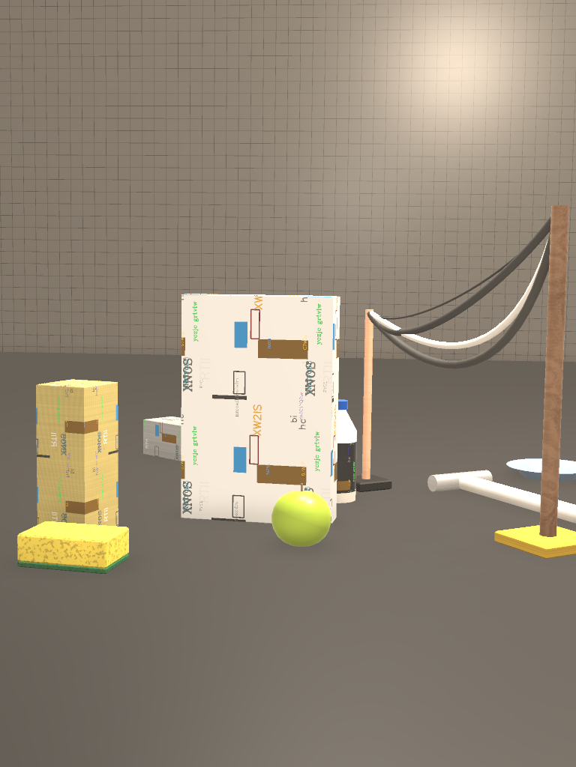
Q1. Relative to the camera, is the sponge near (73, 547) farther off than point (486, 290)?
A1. no

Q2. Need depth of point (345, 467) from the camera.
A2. Point (345, 467) has a depth from the camera of 5.3 ft.

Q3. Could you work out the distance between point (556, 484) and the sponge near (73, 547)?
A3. Between point (556, 484) and the sponge near (73, 547), the distance is 2.0 ft.

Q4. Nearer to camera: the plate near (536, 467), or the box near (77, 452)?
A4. Between the box near (77, 452) and the plate near (536, 467), the nearer to the camera turns out to be the box.

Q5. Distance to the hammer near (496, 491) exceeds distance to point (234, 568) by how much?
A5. The front-to-back separation from point (234, 568) back to the hammer near (496, 491) is 1.3 ft.

